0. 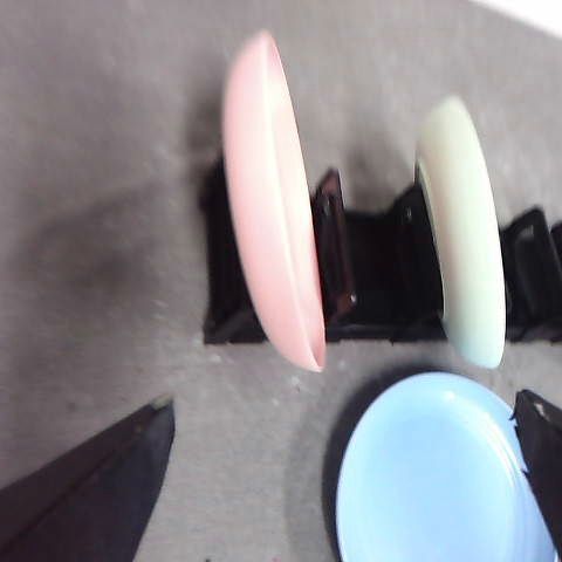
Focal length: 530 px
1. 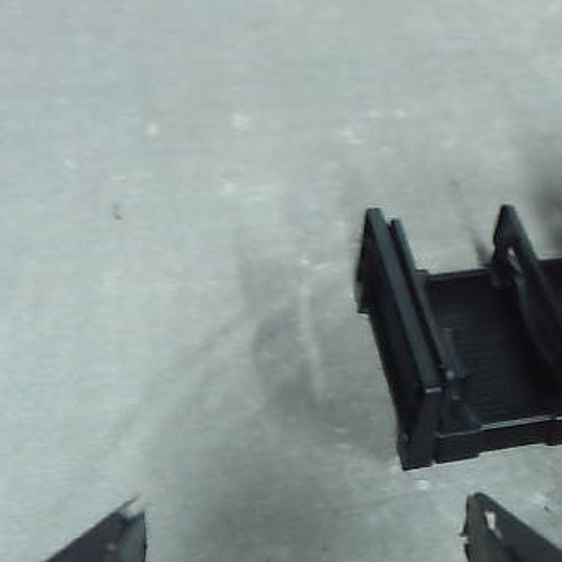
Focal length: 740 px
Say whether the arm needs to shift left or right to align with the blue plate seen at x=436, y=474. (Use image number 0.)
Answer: right
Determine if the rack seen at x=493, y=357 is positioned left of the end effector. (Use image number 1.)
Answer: Nope
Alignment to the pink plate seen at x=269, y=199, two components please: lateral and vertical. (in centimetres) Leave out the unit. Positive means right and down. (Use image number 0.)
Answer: [-3.7, -1.9]
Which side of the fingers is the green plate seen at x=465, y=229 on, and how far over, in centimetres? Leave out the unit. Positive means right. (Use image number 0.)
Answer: +6.9
